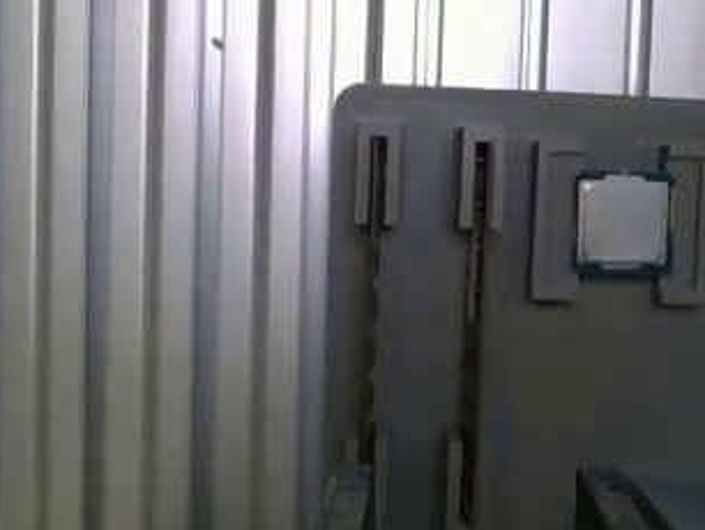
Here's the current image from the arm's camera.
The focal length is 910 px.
Estimate the camera's range to the grey tray at 595,411. In mm, please.

336 mm, roughly.

Estimate how far from the lens the ram at 475,314 is. In mm, please.

The depth is 329 mm.

Camera distance of pixel 54,434 in mm?

Close to 350 mm.

How far apart, point to point, are the grey tray at 595,411 and the ram at 475,314 in mm?

About 59 mm, straight-line.

For this image, determine the depth of pixel 79,144. In mm, please.

Looks like 337 mm.

What is the direct line distance between pixel 353,157 and pixel 374,427 in mm?

Straight line: 98 mm.

